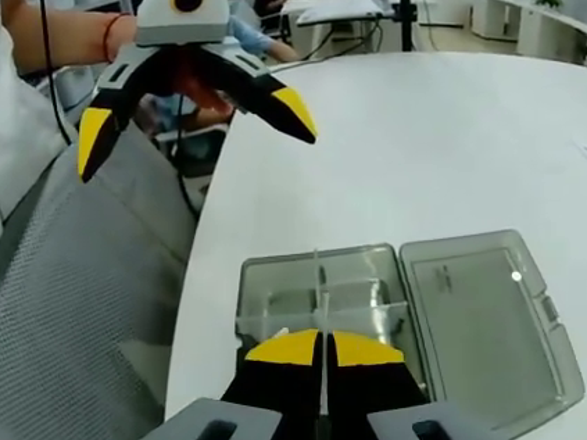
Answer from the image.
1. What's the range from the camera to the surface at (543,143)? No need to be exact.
312mm
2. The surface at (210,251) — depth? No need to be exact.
298mm
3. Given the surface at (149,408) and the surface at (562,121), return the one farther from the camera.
the surface at (562,121)
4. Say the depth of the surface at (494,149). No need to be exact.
323mm
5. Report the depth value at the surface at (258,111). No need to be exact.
212mm
